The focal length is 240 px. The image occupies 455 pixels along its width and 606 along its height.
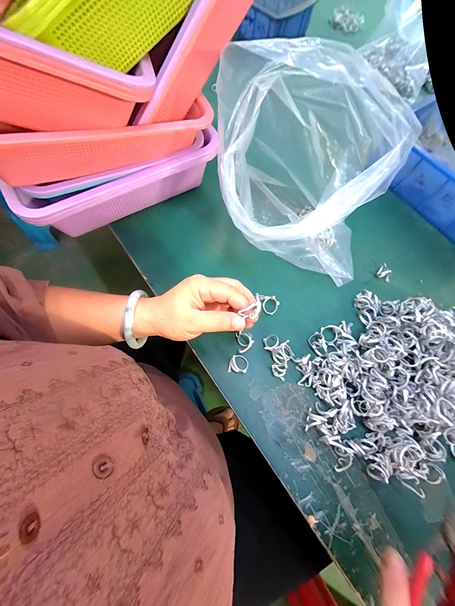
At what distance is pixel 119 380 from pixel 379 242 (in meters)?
0.46

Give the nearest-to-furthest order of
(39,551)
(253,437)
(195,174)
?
(39,551)
(253,437)
(195,174)

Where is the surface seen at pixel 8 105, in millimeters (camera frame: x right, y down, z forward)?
(-208, -188, 232)

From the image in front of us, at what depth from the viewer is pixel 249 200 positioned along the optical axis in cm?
38.7

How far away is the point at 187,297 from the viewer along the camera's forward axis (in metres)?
0.25

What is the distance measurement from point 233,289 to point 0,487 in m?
0.21

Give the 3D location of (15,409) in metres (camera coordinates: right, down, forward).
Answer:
(-0.136, 0.068, 0.156)

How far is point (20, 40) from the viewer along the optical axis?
186mm

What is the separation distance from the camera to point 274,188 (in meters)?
0.46

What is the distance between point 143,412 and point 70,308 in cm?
14.5

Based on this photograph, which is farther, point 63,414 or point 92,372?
point 92,372

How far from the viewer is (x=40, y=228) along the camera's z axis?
3.715ft

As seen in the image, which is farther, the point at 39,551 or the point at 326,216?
the point at 326,216

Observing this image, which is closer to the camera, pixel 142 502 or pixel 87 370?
pixel 142 502

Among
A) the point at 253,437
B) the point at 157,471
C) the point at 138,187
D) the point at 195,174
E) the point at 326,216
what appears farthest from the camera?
the point at 195,174

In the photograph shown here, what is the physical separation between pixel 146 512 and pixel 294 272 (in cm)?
34.6

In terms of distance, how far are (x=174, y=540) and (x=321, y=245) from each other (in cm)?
41.2

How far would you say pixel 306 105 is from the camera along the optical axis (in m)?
0.31

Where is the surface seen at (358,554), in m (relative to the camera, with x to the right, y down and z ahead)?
(0.145, 0.279, 0.269)

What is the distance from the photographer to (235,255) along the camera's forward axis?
0.40m

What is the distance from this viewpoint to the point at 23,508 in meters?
0.13

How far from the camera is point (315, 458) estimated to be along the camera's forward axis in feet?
0.99

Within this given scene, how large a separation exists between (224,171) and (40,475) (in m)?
0.32
